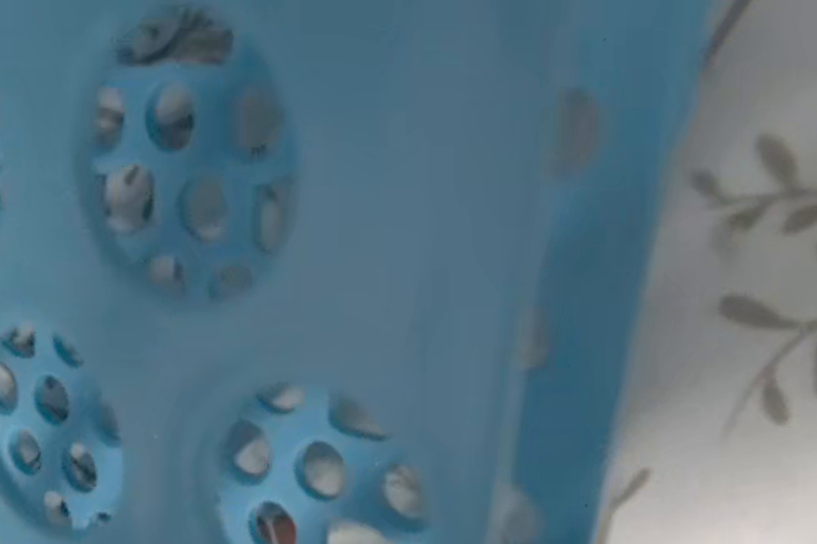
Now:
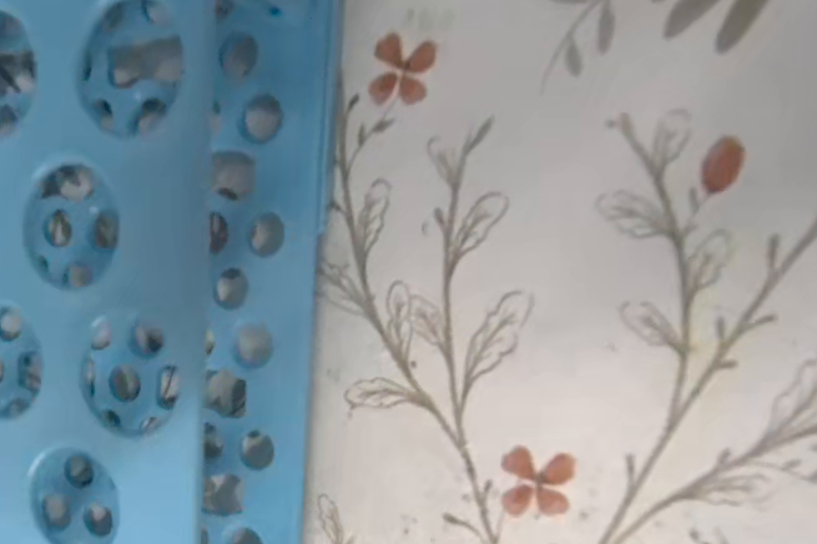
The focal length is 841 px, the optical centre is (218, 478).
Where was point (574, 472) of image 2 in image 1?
out of view
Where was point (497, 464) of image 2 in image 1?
out of view
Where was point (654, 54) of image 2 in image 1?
out of view
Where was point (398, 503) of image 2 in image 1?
out of view
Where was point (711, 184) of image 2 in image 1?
out of view
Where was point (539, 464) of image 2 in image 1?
out of view
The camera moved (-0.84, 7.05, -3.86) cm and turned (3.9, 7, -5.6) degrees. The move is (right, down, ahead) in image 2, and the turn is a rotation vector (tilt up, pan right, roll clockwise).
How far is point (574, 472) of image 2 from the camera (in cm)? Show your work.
In image 1: out of view, so can't triangulate
Depth by eye ≈ 15.7 cm
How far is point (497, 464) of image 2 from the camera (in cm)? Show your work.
In image 1: out of view, so can't triangulate
Depth by eye ≈ 16.2 cm
